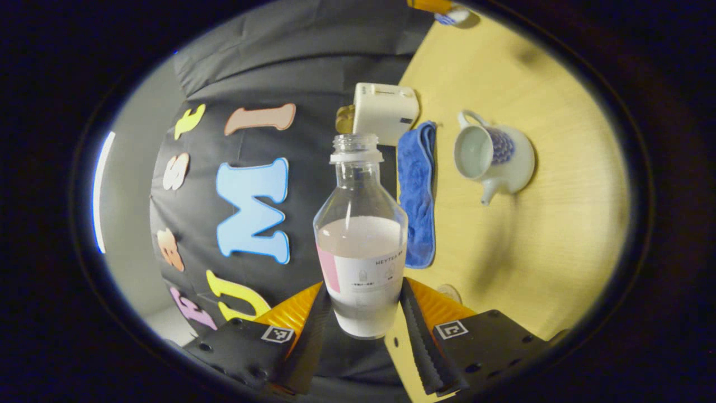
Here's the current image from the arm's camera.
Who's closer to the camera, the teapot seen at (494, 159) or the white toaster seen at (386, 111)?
teapot
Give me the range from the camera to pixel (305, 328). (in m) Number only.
0.072
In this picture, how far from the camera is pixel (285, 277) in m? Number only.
0.534
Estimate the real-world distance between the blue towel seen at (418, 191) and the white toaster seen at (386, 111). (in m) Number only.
0.234
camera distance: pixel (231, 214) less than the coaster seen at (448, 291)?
no
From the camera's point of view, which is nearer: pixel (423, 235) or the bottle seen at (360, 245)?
bottle seen at (360, 245)
